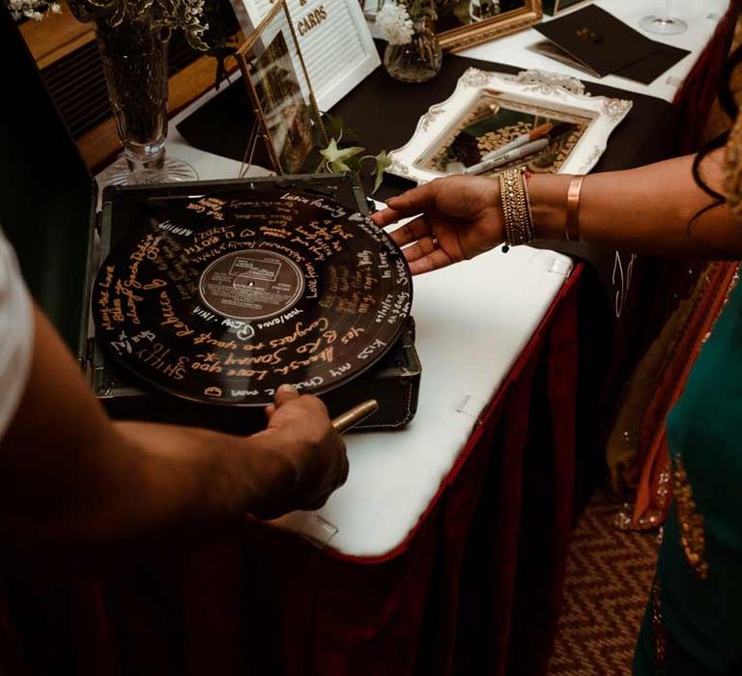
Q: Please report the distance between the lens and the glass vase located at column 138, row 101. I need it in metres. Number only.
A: 1.311
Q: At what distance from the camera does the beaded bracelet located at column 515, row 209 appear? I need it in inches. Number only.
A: 49.2
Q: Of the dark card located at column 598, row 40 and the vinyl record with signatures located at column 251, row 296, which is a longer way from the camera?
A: dark card
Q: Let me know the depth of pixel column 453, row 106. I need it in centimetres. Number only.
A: 154.8
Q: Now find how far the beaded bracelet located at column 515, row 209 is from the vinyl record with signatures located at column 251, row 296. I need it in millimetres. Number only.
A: 299
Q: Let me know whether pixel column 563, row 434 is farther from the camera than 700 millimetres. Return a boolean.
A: true
